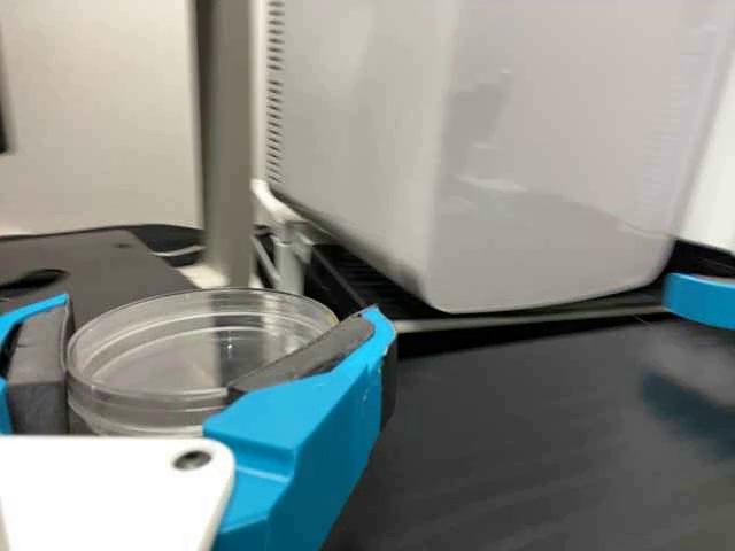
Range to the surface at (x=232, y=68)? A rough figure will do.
From the viewpoint of this photo, the surface at (x=232, y=68) is 0.31 metres away.
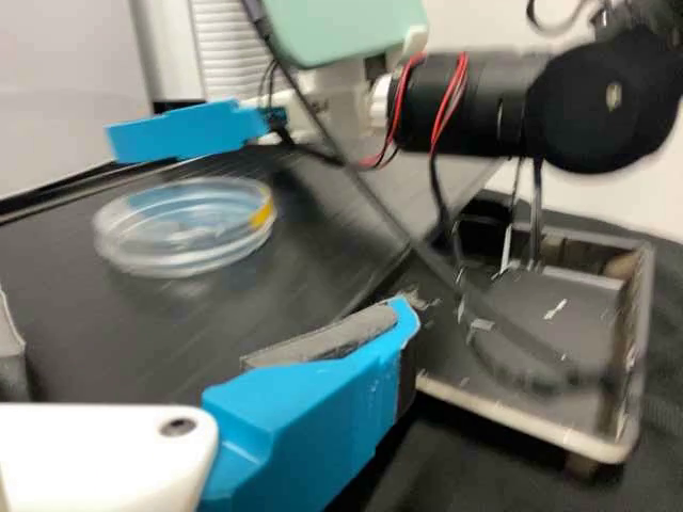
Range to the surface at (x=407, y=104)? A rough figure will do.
From the viewpoint of this photo, the surface at (x=407, y=104) is 0.23 metres away.
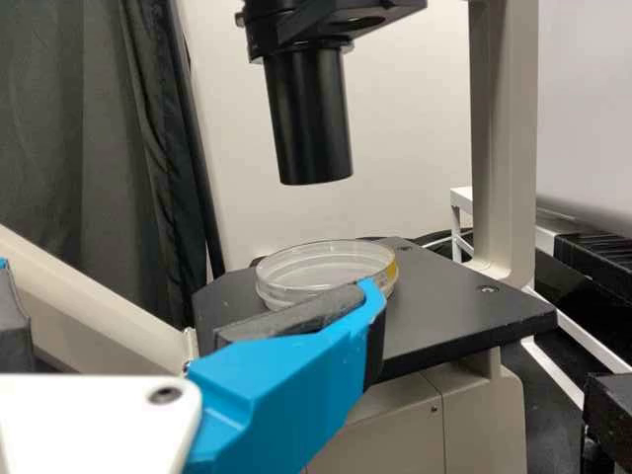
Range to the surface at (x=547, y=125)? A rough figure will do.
From the viewpoint of this photo, the surface at (x=547, y=125) is 0.46 metres away.
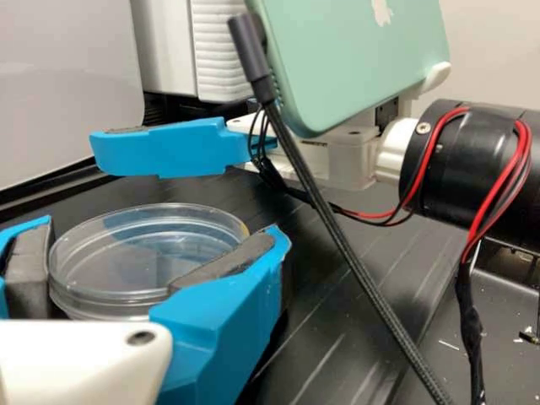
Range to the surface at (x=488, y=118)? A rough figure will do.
From the viewpoint of this photo, the surface at (x=488, y=118) is 0.13 metres away.
